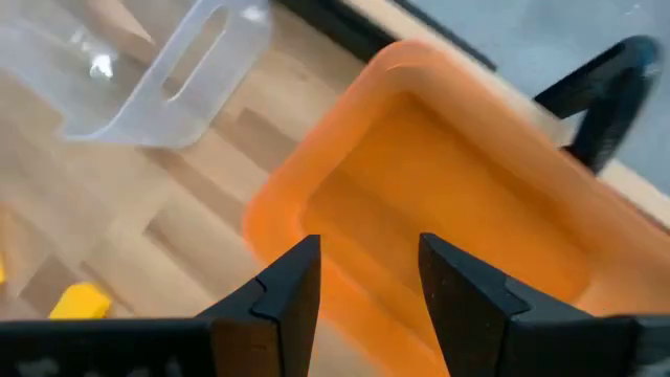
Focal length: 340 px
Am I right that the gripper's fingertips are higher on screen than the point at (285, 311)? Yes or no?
yes
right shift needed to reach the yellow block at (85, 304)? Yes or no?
no
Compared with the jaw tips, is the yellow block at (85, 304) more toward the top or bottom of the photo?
bottom
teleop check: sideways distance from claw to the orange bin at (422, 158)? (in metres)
0.042 m to the right
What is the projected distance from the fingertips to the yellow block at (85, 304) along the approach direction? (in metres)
0.088 m
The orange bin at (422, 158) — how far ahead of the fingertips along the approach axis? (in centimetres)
11.9 cm
